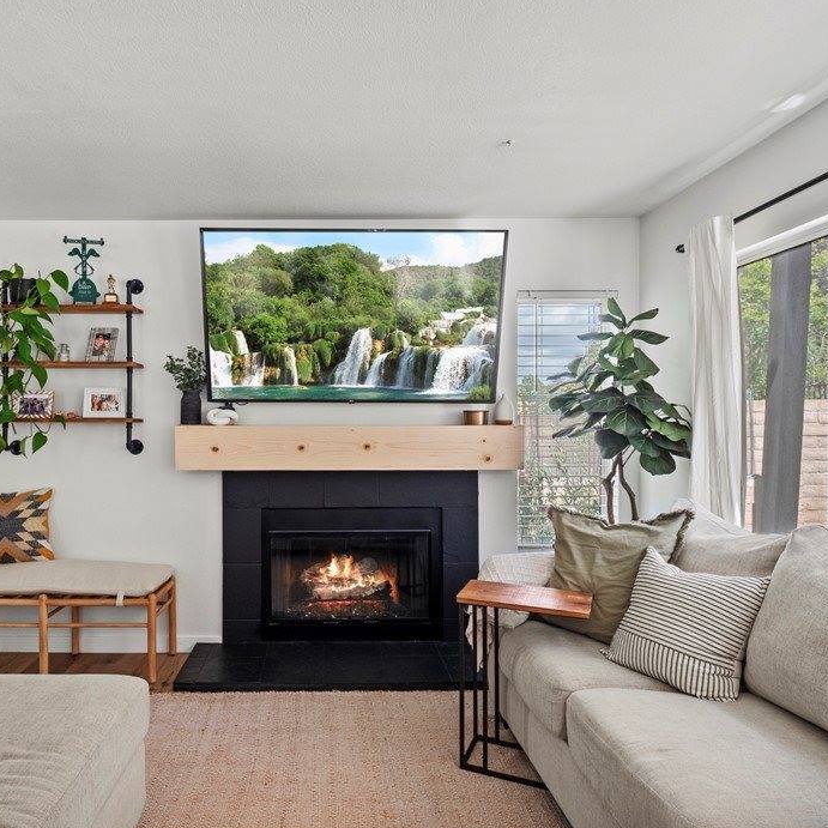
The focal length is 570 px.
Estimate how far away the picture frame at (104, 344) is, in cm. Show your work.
Endpoints: (101, 327), (101, 361)
Actual size ≈ 18.9 cm
Size in pixels = 361 - 327 = 34 px
Depth = focal length × actual size / size in pixels = 570 × 18.9 / 34 = 316.9 cm
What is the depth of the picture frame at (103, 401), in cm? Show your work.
Endpoints: (82, 402), (123, 402)
Actual size ≈ 22.0 cm
Size in pixels = 123 - 82 = 41 px
Depth = focal length × actual size / size in pixels = 570 × 22.0 / 41 = 305.9 cm
